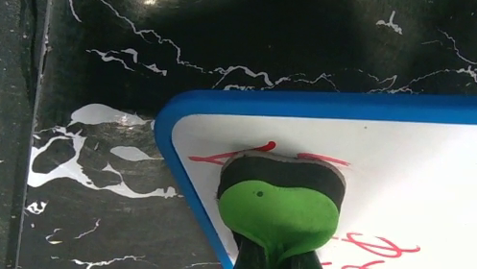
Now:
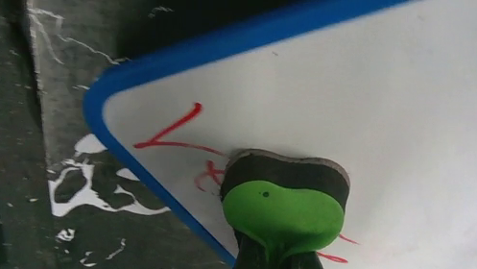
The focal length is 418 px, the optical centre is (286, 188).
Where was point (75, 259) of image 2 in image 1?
[40, 235]
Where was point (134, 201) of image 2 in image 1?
[121, 181]
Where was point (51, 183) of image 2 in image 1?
[33, 150]
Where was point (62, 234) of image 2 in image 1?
[32, 207]
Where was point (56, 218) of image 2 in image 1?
[28, 188]
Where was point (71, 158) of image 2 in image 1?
[63, 126]
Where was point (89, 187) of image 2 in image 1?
[75, 160]
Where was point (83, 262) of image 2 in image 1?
[47, 239]
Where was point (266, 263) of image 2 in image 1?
on the gripper
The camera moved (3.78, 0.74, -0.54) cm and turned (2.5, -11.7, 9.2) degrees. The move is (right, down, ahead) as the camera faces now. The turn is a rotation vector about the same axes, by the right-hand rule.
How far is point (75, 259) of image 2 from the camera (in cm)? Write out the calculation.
Match in image 1: (40, 235)
Lens distortion: small
Corrected for the turn = (40, 235) rotated by (-2.5, 11.7, -9.2) degrees = (153, 278)
Shift in x = 153 - 75 = 78 px
Pixels from centre = 153 - 286 = -133 px
Depth = (focal length * move right - pixels from centre * move ahead) / shift = (418 * 3.78 - (-133) * (-0.54)) / 78 = (1580.04 - 71.82) / 78 = 1508.22 / 78 = 19.3 cm
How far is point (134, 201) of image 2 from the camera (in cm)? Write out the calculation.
Match in image 1: (121, 181)
Lens distortion: small
Corrected for the turn = (121, 181) rotated by (-2.5, 11.7, -9.2) degrees = (215, 218)
Shift in x = 215 - 134 = 81 px
Pixels from centre = 215 - 286 = -71 px
Depth = (focal length * move right - pixels from centre * move ahead) / shift = (418 * 3.78 - (-71) * (-0.54)) / 81 = (1580.04 - 38.34) / 81 = 1541.7 / 81 = 19.0 cm
